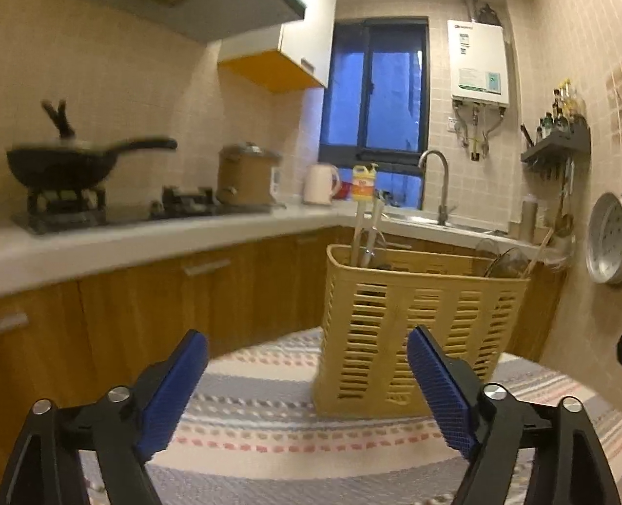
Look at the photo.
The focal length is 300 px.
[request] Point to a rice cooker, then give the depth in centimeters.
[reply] (x=245, y=175), 113.0 centimeters
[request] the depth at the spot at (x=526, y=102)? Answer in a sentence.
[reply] Judging by eye, the spot at (x=526, y=102) is 115.0 centimeters from the camera.
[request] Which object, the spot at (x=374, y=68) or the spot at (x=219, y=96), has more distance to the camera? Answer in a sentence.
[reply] Ranking the spot at (x=374, y=68) and the spot at (x=219, y=96) by depth, the farther comes out as the spot at (x=374, y=68).
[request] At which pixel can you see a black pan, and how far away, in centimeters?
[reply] (x=65, y=165), 44.0 centimeters
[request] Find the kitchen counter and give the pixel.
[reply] (x=124, y=243)
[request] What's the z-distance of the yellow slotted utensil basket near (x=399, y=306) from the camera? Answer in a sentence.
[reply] The yellow slotted utensil basket near (x=399, y=306) is at a depth of 21.7 centimeters.
